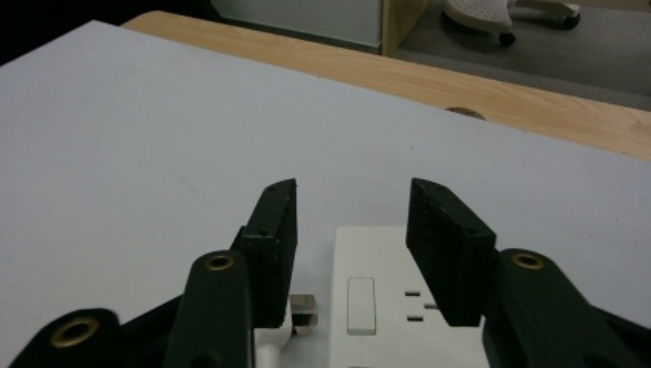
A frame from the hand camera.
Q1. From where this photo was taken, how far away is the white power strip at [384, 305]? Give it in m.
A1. 0.170 metres

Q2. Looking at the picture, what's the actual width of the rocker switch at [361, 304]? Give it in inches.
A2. 0.6 inches

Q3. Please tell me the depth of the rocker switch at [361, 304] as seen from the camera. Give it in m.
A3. 0.170 metres

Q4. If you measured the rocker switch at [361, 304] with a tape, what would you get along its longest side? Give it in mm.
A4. 28 millimetres

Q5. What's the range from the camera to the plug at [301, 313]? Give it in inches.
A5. 7.0 inches

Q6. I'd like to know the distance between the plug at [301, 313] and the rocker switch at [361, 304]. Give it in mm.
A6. 33 millimetres

